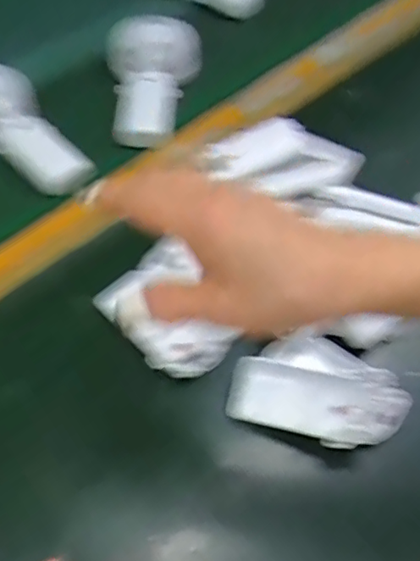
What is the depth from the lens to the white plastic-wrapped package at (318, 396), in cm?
41.0
